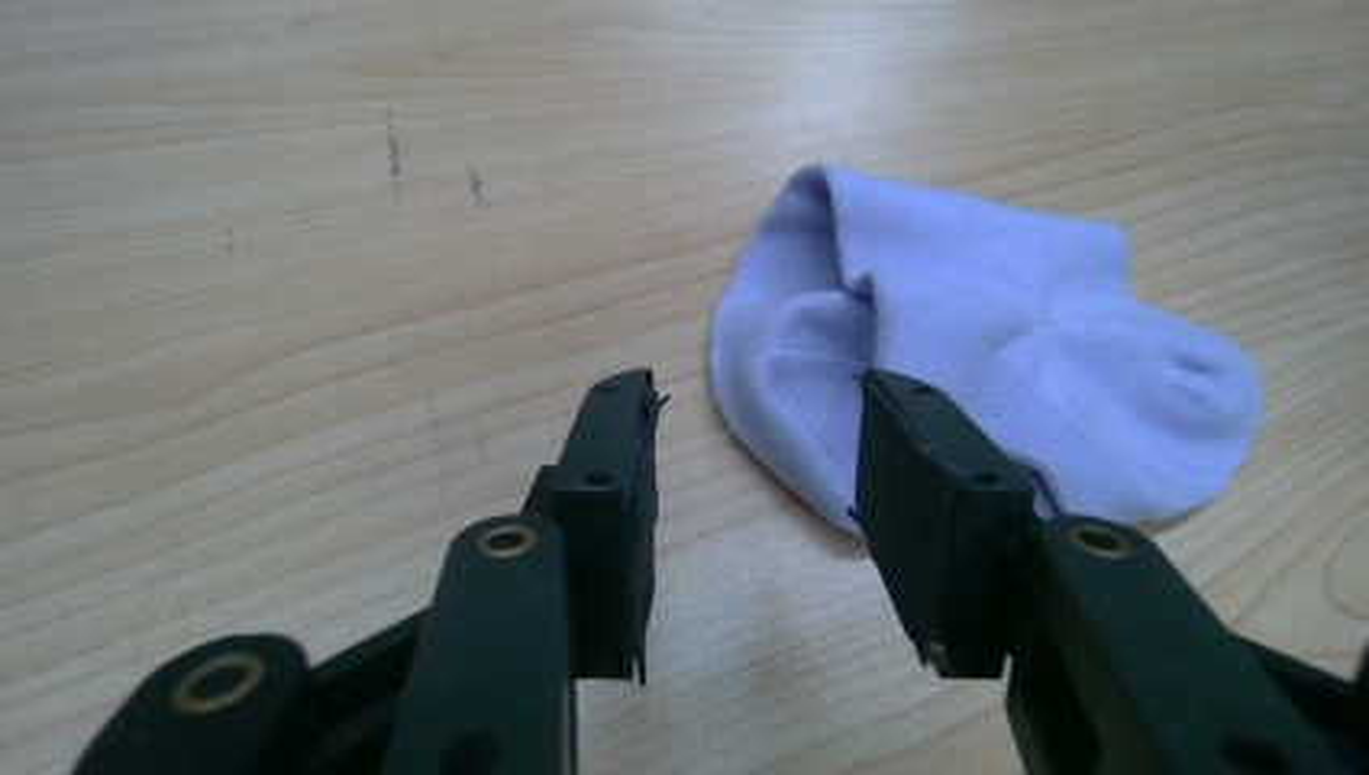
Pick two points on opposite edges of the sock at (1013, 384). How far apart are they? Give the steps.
Actual size: about 12.4 cm
Endpoints: (713, 322), (1251, 434)
Size in pixels = sqrt((1251 - 713)^2 + (434 - 322)^2) = 550 px
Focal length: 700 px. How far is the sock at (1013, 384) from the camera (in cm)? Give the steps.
Depth = focal length * actual size / size in pixels = 700 * 12.4 / 550 = 15.8 cm
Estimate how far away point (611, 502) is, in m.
0.074
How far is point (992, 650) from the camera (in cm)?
7.7
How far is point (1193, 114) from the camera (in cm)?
22.9
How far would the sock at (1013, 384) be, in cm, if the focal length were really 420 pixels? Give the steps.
Depth = focal length * actual size / size in pixels = 420 * 12.4 / 550 = 9.5 cm
